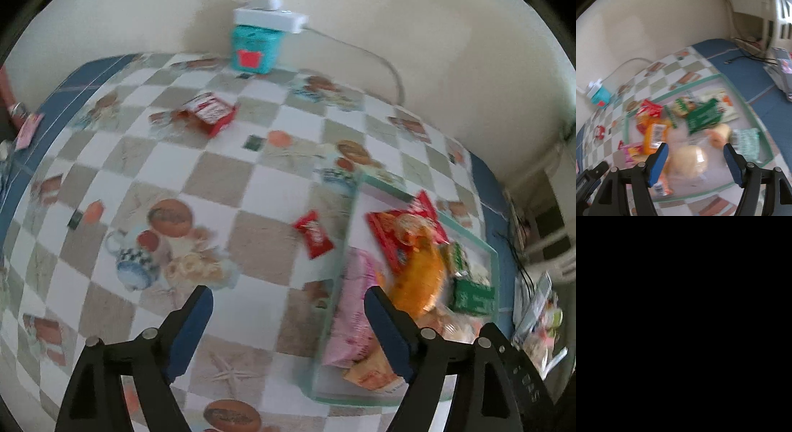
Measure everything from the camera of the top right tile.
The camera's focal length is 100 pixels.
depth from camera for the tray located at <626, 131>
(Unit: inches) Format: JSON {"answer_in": 9.6}
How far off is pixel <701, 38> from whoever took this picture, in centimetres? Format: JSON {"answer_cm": 42.1}
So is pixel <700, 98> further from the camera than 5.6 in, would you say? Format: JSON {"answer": true}
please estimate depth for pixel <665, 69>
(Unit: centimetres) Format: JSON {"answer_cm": 37.3}
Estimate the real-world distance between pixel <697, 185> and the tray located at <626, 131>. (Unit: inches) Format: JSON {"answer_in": 8.6}
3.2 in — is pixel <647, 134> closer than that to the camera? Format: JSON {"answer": false}
